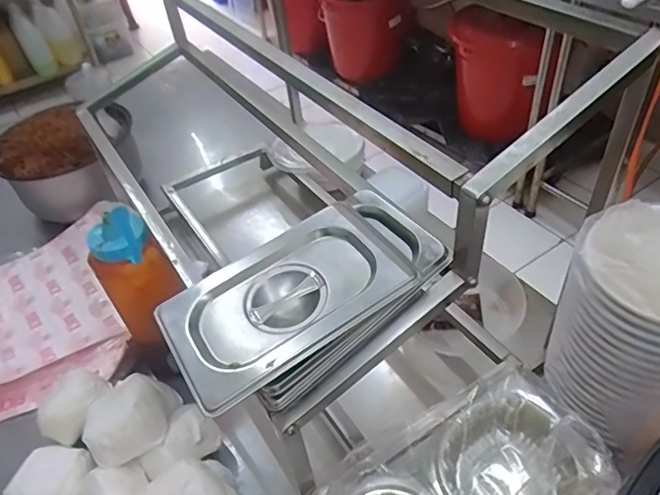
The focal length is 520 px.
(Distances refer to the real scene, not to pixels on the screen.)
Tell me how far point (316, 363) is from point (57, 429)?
14.27 inches

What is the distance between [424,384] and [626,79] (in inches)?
16.23

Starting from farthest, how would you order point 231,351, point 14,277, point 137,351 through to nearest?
point 14,277 → point 137,351 → point 231,351

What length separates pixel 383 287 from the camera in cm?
37.9

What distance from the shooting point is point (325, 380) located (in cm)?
37.5

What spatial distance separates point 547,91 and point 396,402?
1388mm

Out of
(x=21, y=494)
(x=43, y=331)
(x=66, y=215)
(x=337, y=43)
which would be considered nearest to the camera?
(x=21, y=494)

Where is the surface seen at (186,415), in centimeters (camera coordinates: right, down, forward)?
(-15.2, 17.8, 55.5)

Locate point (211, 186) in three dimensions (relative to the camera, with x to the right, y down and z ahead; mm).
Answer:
(-206, -107, 910)

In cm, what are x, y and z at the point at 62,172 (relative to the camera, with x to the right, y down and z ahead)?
(-41.0, -11.5, 80.4)

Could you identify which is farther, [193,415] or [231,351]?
[193,415]

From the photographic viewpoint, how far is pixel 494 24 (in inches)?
70.67

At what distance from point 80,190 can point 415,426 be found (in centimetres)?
65.4

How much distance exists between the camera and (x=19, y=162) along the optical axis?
0.83 metres

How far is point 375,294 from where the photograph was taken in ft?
1.24

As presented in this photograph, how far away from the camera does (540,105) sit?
1716 millimetres

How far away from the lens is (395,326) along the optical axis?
38.4 centimetres

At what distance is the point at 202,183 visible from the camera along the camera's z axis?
0.90m

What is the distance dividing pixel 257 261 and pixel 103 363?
36.6 cm

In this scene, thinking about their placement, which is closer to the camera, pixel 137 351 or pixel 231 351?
pixel 231 351

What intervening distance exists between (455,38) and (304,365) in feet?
5.91

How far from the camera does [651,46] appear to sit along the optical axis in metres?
0.35

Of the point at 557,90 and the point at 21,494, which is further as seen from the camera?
the point at 557,90
